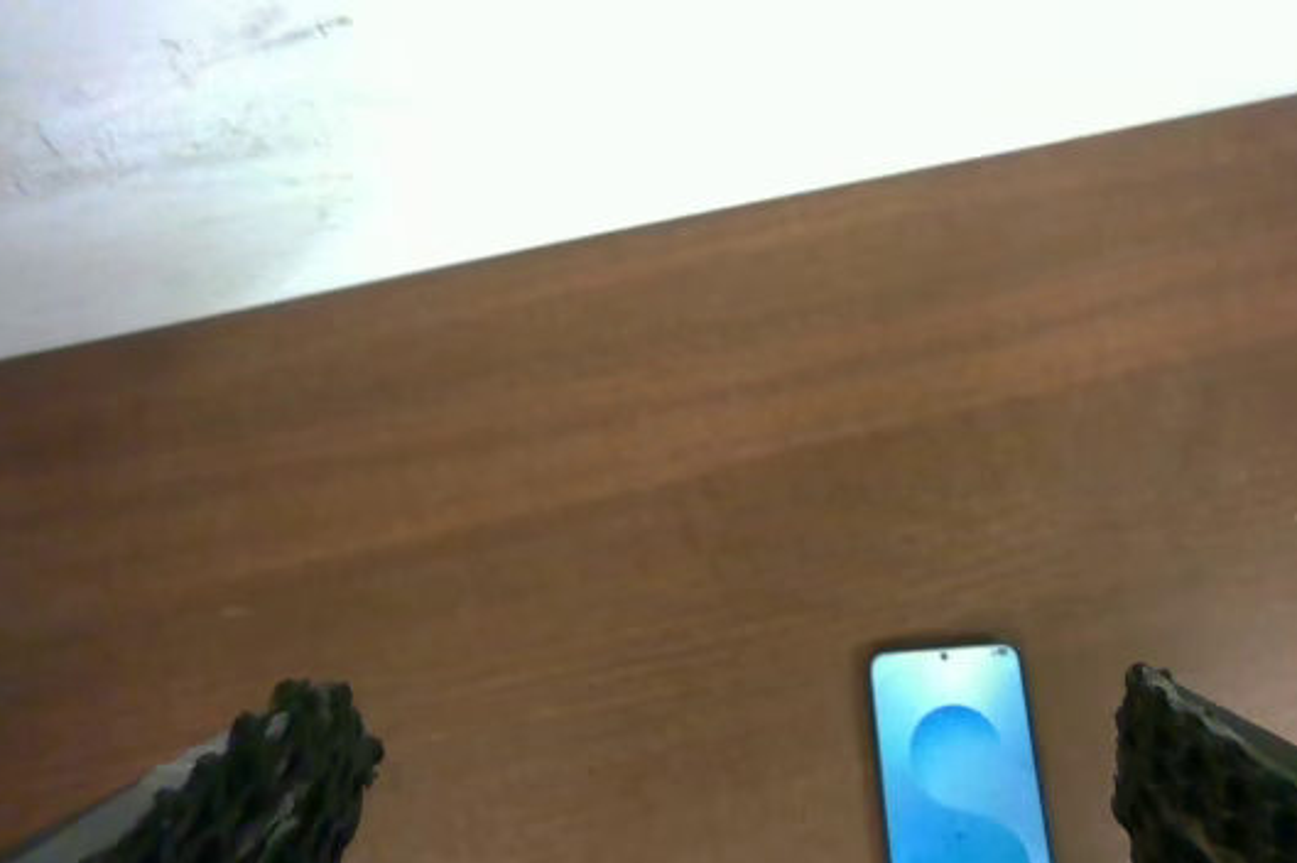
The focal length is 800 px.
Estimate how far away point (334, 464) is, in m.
0.413
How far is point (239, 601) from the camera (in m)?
0.392
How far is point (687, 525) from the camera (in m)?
0.409
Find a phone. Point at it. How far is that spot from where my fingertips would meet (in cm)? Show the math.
Where the fingertips would meet: at (739, 724), depth: about 9.5 cm
Phone: at (950, 699), depth: about 38.0 cm
Forward = object depth - fingertip depth = 38.0 - 9.5 = 28.5 cm
Right of the fingertips: about 9.8 cm
Down from the fingertips: about 9.0 cm
Straight-line distance = sqrt(forward^2 + right^2 + down^2) = sqrt(28.5^2 + 9.8^2 + 9.0^2) = 31.5 cm
